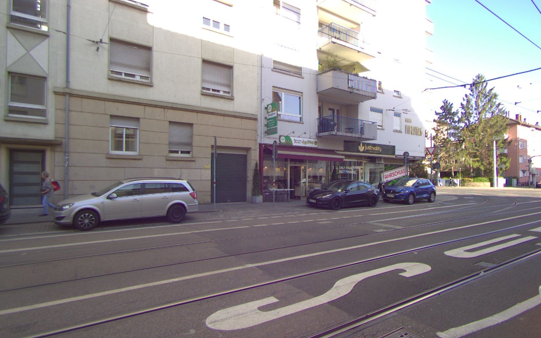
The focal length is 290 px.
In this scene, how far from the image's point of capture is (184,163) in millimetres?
14368

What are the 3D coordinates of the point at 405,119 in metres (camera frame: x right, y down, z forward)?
(11.44, -4.06, 24.84)

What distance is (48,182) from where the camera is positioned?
10498mm

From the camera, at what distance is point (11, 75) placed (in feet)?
41.9

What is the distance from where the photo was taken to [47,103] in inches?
449

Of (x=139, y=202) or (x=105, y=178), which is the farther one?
(x=105, y=178)

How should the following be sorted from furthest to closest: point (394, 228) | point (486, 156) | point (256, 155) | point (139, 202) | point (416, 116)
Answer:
point (486, 156), point (416, 116), point (256, 155), point (139, 202), point (394, 228)

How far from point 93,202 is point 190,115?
22.4 feet

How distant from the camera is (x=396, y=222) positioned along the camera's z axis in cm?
925

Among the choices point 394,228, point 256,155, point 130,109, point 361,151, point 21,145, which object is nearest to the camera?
point 394,228

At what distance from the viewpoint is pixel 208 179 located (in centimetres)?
1512

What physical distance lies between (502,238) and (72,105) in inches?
588

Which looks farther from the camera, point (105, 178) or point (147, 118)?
point (147, 118)

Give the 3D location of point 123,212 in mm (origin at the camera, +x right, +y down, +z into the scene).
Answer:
(-4718, 1335, 9374)

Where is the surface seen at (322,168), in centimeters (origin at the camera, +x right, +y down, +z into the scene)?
(364, -5, 2059)

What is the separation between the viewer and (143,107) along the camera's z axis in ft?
43.7

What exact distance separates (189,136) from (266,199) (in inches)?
215

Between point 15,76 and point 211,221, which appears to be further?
point 15,76

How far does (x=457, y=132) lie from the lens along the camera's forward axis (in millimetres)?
55475

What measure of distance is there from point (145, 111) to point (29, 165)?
4825 millimetres

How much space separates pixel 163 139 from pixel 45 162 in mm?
4578

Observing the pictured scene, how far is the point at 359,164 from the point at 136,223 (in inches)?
713

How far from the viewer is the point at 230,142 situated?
15.7m
